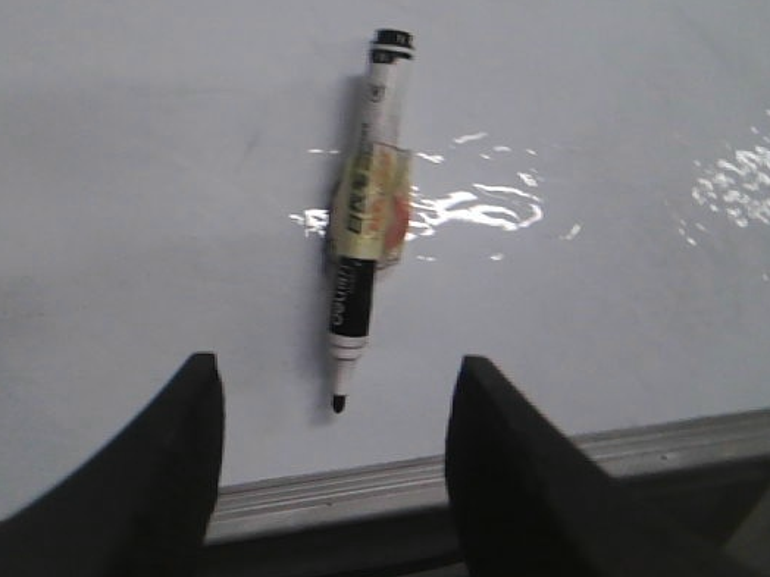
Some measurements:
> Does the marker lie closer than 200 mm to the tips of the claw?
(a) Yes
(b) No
a
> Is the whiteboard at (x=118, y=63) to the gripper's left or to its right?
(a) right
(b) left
b
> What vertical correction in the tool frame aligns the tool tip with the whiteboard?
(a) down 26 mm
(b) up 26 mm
b
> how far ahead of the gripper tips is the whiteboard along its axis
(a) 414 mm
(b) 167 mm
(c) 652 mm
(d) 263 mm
b
